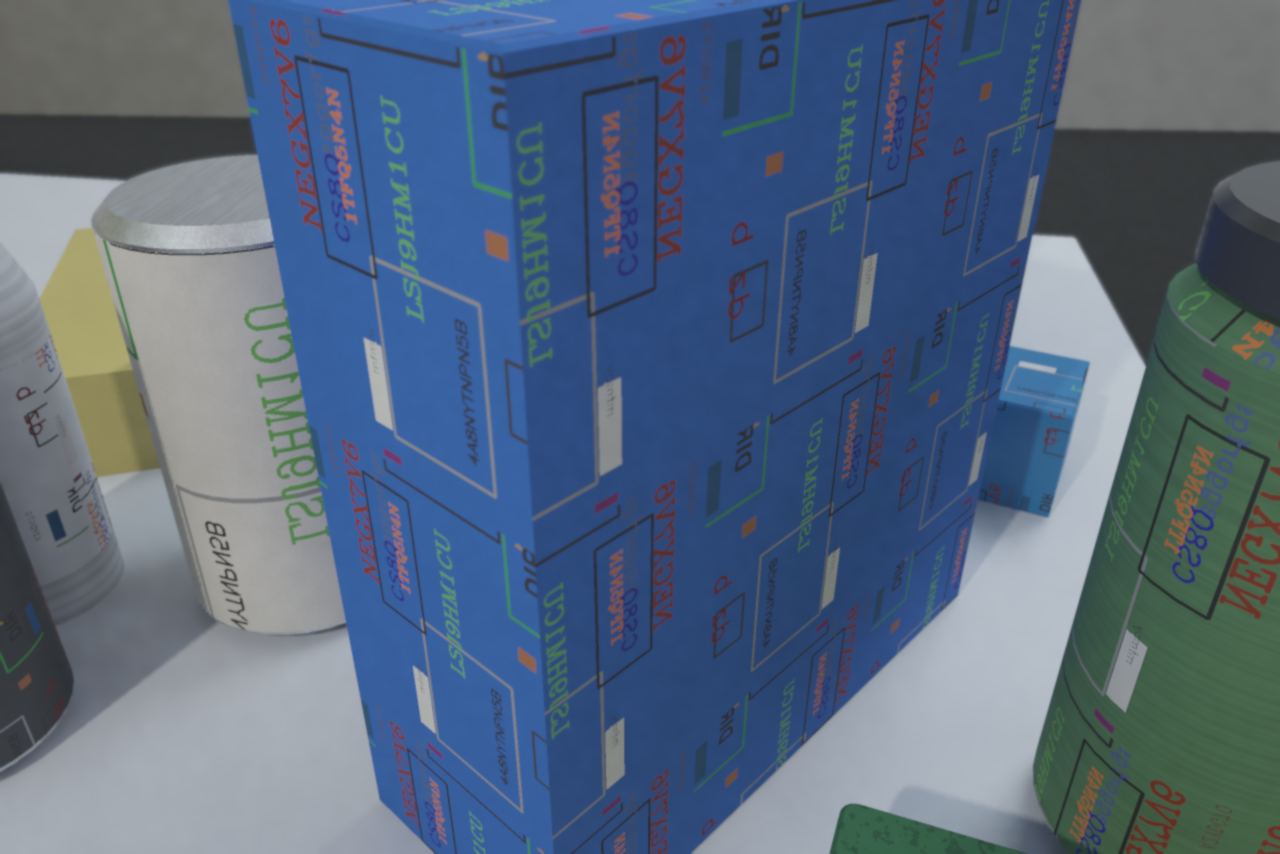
Seen from the camera, the point at 1109,453 lies at a depth of 38 cm.
Relative to the camera, the point at 1201,251 sits at a depth of 17 cm.
Between the point at 910,638 and the point at 1201,251, the distance is 15 cm.
In the real scene, the point at 308,406 and the point at 317,158 are separated by 5 cm, point to point.
From where the picture was taken, the point at 308,406 is about 19 cm away.
The Euclidean distance from the point at 962,192 to the point at 1109,453 measures 21 cm.
